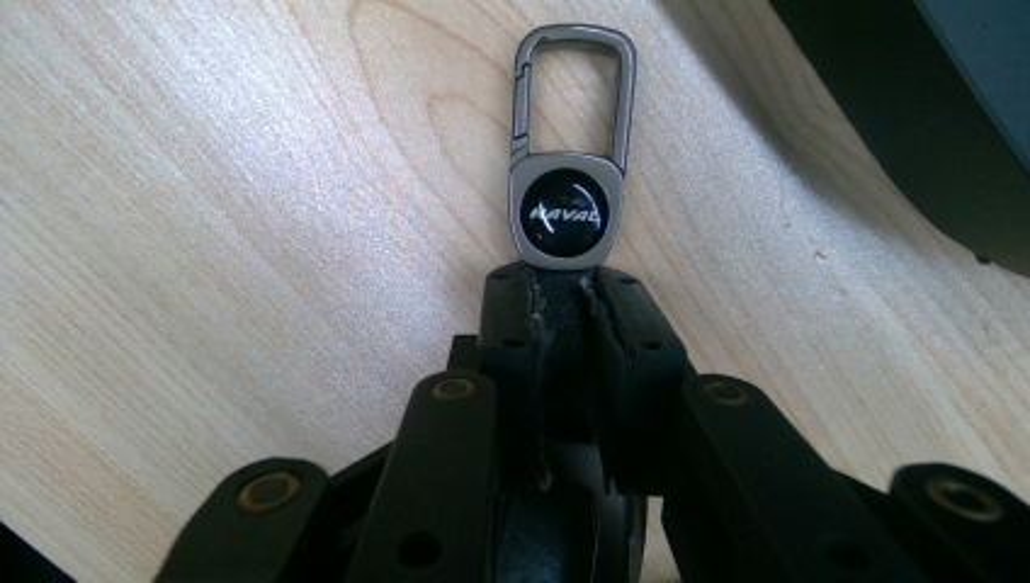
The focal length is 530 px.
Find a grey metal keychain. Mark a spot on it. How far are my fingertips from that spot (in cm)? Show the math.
Where the fingertips would meet: at (555, 322), depth ~ 11.2 cm
Grey metal keychain: at (567, 183), depth ~ 8.0 cm
Ahead = object depth - fingertip depth = 8.0 - 11.2 = -3.2 cm
Right of the fingertips ~ -0.1 cm
Down from the fingertips ~ -2.3 cm
Straight-line distance = sqrt(ahead**2 + right**2 + down**2) = sqrt((-3.2)**2 + (-0.1)**2 + (-2.3)**2) = 3.9 cm
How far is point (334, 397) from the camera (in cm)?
11.3
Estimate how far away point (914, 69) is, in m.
0.07
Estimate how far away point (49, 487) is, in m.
0.12
